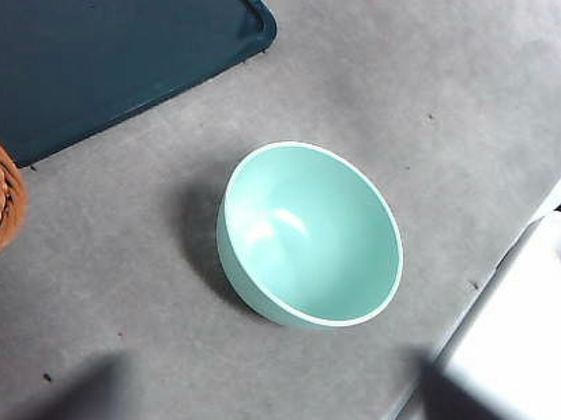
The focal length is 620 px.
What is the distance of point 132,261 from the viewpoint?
0.360m

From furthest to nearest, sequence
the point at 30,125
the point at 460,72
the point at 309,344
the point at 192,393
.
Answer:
the point at 460,72 → the point at 309,344 → the point at 30,125 → the point at 192,393

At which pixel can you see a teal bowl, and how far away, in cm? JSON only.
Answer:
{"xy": [311, 234], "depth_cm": 42.1}

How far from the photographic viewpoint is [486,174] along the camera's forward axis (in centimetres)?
55.5

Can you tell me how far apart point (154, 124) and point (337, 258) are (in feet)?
0.497

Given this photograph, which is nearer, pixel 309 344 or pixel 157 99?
pixel 309 344

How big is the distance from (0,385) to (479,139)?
1.475 feet

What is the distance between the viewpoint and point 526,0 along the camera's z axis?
747 millimetres

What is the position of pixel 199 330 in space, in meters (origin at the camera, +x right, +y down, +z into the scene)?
(-0.047, 0.071, 0.359)

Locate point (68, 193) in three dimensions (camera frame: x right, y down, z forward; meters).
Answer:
(-0.124, -0.010, 0.360)

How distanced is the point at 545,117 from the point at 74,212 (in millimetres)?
496

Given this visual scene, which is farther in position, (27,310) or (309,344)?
(309,344)

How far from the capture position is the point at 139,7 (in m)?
0.450

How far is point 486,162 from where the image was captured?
56.4 cm

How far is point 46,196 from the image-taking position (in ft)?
1.161

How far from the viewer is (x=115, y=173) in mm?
381

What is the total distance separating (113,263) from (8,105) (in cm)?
11.4

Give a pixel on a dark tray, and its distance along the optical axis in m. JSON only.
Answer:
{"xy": [68, 12], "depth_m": 0.418}

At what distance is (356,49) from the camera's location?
1.809ft
